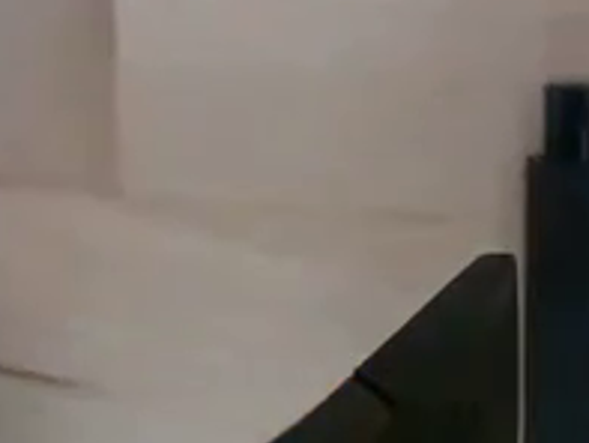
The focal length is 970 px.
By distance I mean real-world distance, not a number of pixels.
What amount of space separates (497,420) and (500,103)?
0.147 feet

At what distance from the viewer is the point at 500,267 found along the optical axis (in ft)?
0.32

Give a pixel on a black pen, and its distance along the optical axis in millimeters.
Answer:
(566,276), 116 millimeters

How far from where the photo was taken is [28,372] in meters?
0.14

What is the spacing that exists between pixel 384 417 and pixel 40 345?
0.08m

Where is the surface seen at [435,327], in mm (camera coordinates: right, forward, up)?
(12, 84, -9)

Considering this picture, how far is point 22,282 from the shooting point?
0.14 m

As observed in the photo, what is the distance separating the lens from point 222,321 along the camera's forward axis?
131 millimetres

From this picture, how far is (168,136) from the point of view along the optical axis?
126 millimetres

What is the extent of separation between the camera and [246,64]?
0.12m

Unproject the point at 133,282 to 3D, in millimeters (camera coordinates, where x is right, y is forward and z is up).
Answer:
(-20, 133, -8)

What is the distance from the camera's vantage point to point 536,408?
4.79 inches

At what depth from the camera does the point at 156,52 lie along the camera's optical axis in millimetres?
123

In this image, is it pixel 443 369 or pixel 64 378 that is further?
pixel 64 378

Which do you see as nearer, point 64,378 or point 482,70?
point 482,70

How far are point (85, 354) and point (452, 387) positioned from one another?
75 millimetres

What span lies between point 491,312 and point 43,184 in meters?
0.07

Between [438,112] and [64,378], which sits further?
[64,378]
